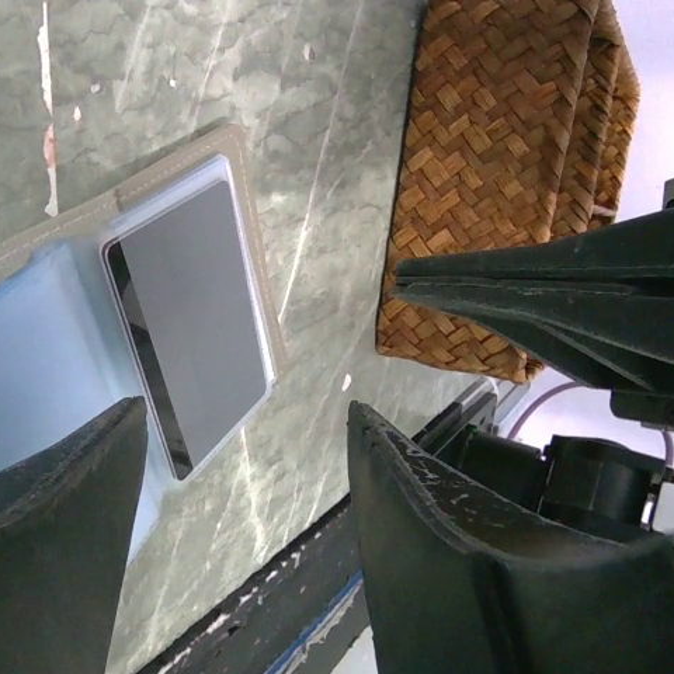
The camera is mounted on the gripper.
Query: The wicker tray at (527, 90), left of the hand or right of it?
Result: right
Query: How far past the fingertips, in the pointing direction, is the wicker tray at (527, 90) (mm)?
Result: 183mm
